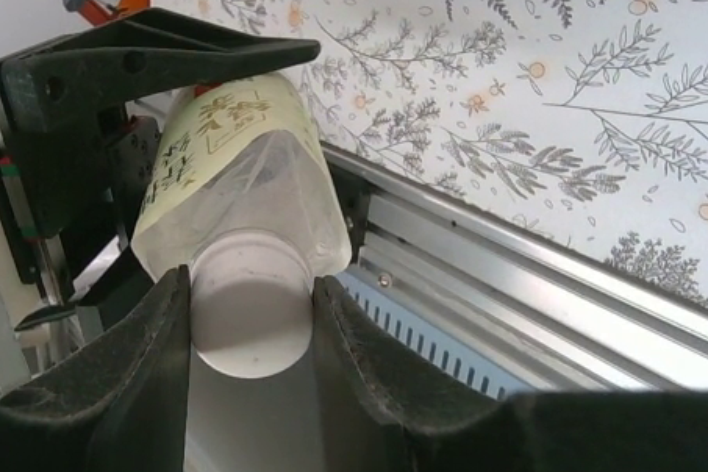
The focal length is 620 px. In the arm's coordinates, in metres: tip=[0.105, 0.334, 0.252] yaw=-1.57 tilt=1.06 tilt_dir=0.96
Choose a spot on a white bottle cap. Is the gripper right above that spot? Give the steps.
White bottle cap: at (250, 300)
Going straight down, the gripper lands at: (691, 149)
Error right in the picture ≈ 0.010 m (measured in the arm's xy plane; from this camera angle, the point appears left of the landing spot)
Error up in the picture ≈ 0.003 m
Picture right, in the arm's axes = (cos(yaw), sin(yaw)) = (cos(-1.57), sin(-1.57)) = (0.001, -1.000)
Picture up, in the arm's axes = (-sin(yaw), cos(yaw)) = (1.000, 0.001)
Move = error right × picture right + error up × picture up = 0.010 × (0.001, -1.000) + 0.003 × (1.000, 0.001) = (0.003, -0.010) m
Goal = tip + move = (0.105, 0.334) + (0.003, -0.010) = (0.108, 0.324) m
Length of the move = √(0.003² + (-0.010)²) = 0.010 m
Lined up (within 0.02 m)? 0.010 < 0.02, so yes
